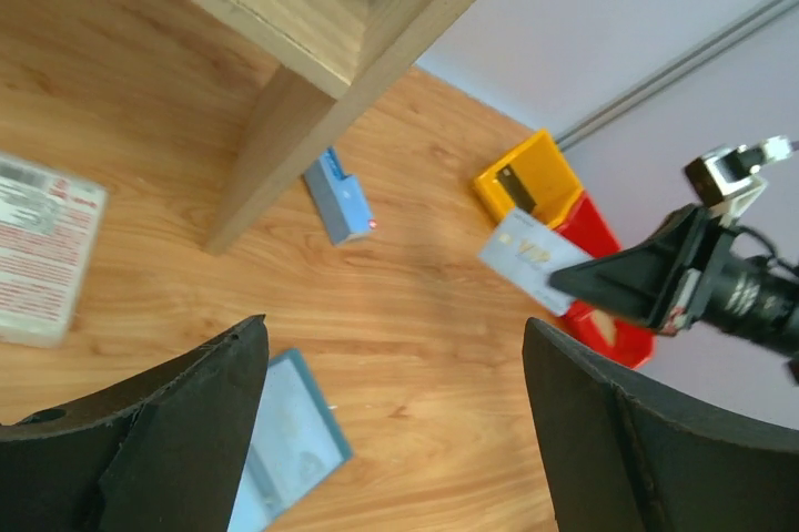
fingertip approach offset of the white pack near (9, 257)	9.9 centimeters.
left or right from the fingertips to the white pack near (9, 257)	Left.
